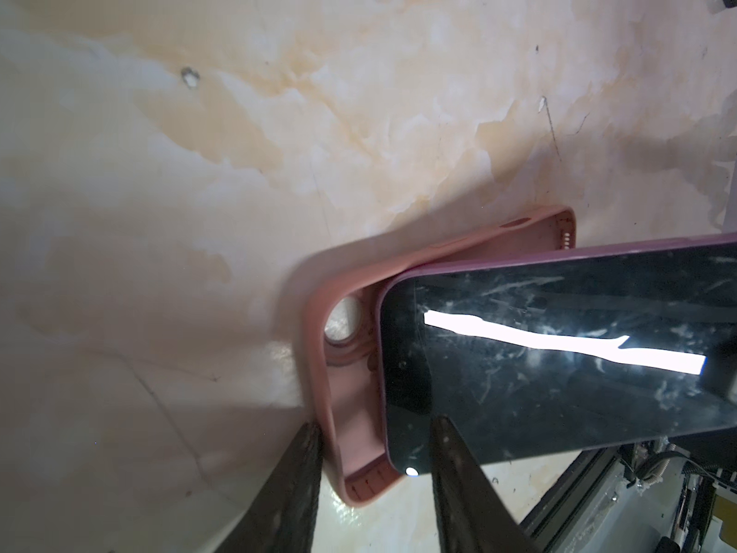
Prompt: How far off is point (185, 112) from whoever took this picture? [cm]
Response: 6.6 centimetres

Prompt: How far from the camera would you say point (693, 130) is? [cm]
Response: 28.2 centimetres

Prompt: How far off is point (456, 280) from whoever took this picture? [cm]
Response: 9.5 centimetres

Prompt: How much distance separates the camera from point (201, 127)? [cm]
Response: 6.8 centimetres

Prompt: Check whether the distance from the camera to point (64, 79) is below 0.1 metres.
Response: yes

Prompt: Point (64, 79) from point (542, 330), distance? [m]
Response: 0.134 metres

